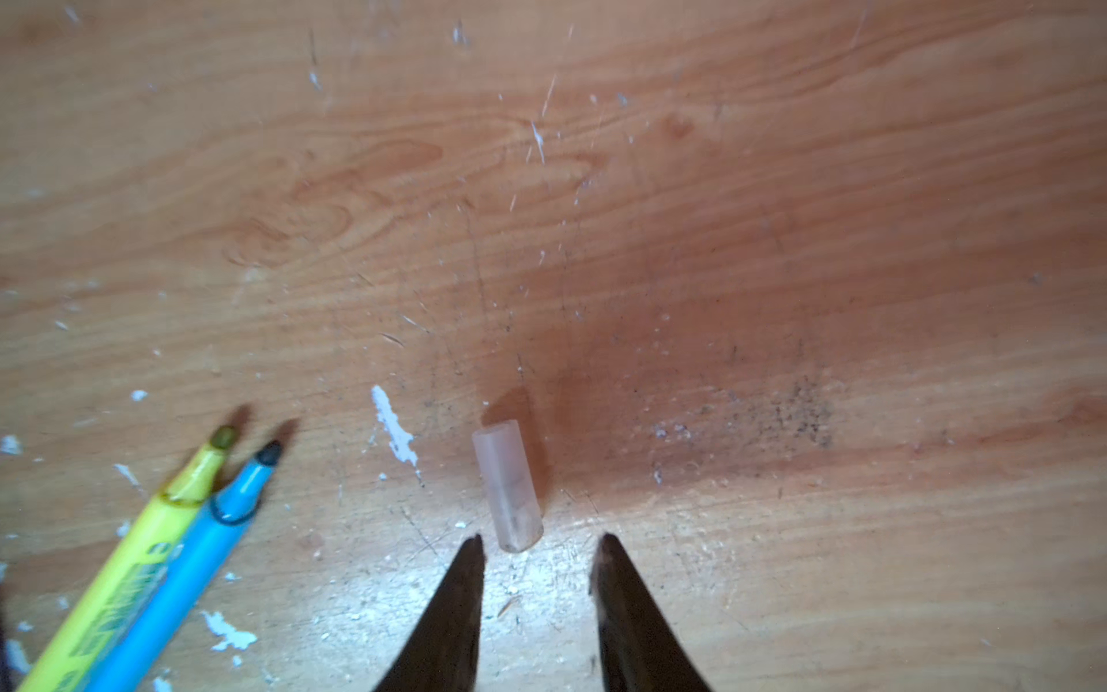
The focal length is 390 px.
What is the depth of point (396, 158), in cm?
13.3
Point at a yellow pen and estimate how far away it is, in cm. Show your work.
Pixel: (128, 578)
Edges: (114, 551), (159, 582)
Size in the image = sqrt((159 - 114)^2 + (582 - 551)^2) = 55 px
Actual size: about 1.7 cm
Distance = focal length * actual size / size in the image = 390 * 1.7 / 55 = 12.1 cm
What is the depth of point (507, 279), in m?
0.132
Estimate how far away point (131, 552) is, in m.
0.124
